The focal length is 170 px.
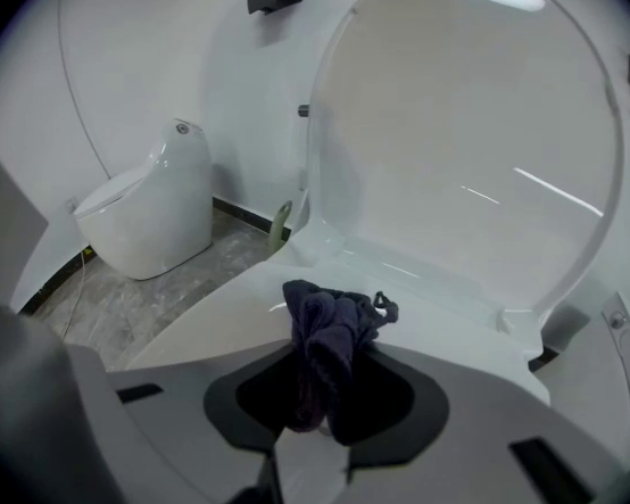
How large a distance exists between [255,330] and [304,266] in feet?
0.24

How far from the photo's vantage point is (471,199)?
12.5 centimetres

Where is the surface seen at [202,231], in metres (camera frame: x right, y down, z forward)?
(-0.553, -0.102, 0.774)

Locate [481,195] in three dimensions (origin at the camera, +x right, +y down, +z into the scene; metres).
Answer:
(0.157, -0.056, 0.118)

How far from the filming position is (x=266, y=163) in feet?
2.29

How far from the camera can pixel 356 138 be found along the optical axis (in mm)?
156

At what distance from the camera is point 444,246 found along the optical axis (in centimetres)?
15.4

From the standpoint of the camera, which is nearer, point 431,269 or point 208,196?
point 431,269

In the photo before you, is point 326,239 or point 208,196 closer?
point 326,239

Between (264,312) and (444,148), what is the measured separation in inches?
8.61

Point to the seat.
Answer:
[437, 306]

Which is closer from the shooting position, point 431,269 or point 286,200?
point 431,269

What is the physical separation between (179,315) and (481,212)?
85.8 centimetres

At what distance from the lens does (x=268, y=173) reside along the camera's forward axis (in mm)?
724

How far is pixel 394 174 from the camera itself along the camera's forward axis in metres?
0.16

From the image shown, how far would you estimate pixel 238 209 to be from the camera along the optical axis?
3.363 feet

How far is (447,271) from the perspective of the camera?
0.513 feet

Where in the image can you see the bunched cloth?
(325, 333)

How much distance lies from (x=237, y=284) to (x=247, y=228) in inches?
36.94
